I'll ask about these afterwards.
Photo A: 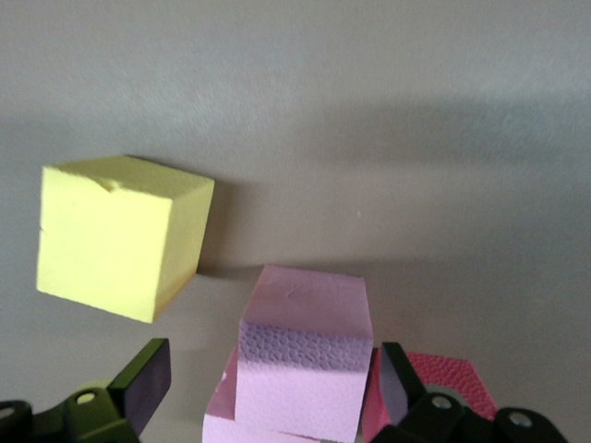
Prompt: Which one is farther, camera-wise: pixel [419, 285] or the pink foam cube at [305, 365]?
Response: Pixel [419, 285], it's more distant.

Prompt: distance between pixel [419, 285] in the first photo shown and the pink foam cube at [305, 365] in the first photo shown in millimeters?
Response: About 92 mm.

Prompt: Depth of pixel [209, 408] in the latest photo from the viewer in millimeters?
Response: Somewhere near 185 mm.

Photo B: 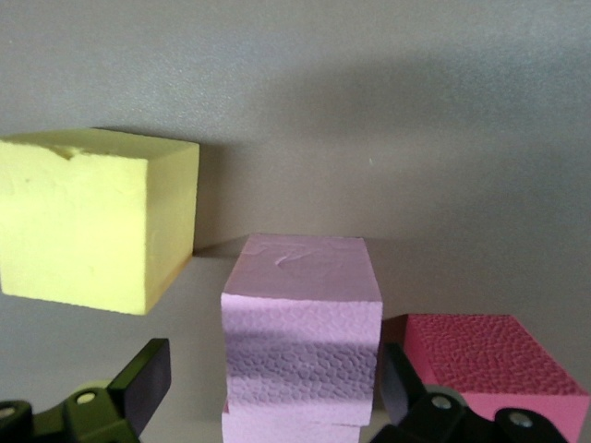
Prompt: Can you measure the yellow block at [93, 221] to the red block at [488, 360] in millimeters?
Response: ~179 mm

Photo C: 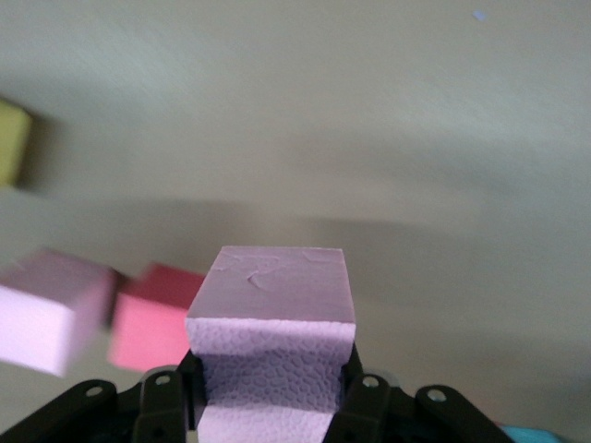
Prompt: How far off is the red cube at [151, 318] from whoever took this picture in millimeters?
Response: Somewhere near 251 mm.

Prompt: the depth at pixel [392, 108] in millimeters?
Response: The camera is 271 mm from pixel [392, 108].

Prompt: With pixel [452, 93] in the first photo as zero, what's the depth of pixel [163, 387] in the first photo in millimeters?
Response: Roughly -40 mm.

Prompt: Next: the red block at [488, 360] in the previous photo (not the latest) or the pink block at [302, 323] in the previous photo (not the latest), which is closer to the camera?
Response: The pink block is nearer.

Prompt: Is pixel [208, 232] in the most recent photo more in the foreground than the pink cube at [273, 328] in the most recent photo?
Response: No.

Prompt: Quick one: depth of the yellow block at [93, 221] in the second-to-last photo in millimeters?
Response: Approximately 130 mm.

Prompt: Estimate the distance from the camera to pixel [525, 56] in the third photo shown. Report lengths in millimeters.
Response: The camera is 263 mm from pixel [525, 56] in the third photo shown.

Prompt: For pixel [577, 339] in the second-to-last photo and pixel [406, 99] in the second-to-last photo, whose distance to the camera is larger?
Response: The more distant is pixel [577, 339] in the second-to-last photo.

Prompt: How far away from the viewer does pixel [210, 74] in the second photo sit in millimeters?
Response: Estimated at 167 mm.

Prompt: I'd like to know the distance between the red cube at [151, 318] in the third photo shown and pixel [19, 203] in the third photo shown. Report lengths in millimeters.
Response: 150 mm or so.

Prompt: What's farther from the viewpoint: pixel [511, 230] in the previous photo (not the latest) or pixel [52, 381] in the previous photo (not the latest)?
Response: Pixel [52, 381] in the previous photo (not the latest), it's more distant.

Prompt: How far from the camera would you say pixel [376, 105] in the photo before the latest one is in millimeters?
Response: 168 mm.

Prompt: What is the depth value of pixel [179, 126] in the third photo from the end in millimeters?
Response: The depth is 202 mm.

